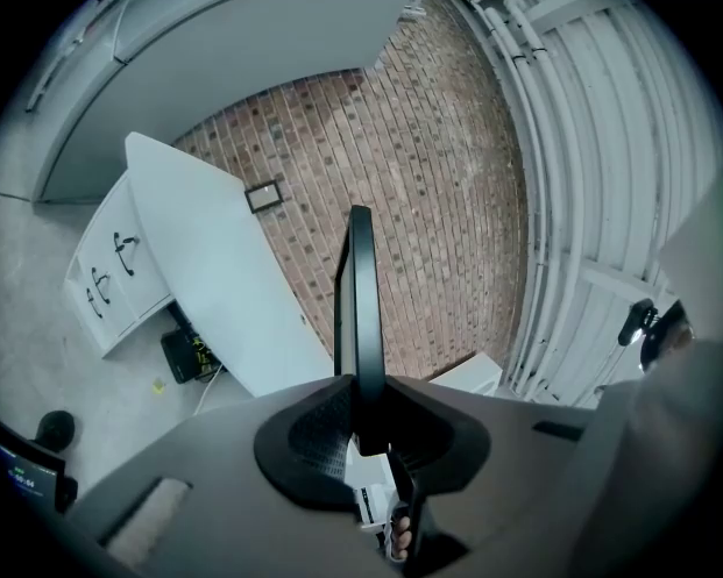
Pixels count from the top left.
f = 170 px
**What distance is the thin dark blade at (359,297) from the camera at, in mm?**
About 114 millimeters.

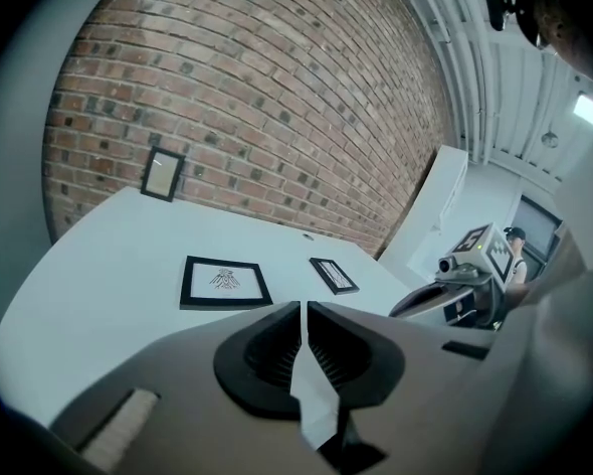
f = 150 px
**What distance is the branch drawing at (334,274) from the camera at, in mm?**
About 479 millimeters.

